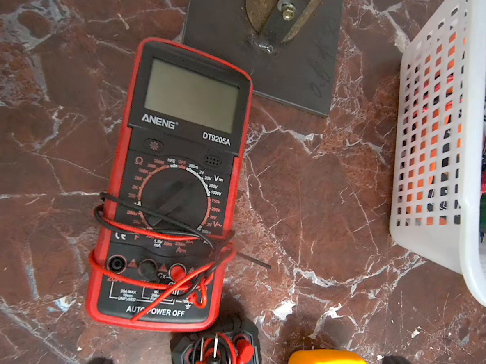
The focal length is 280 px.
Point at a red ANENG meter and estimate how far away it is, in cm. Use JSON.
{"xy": [162, 254], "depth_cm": 18.3}
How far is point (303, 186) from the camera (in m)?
0.258
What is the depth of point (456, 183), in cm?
19.1
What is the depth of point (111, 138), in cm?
20.8
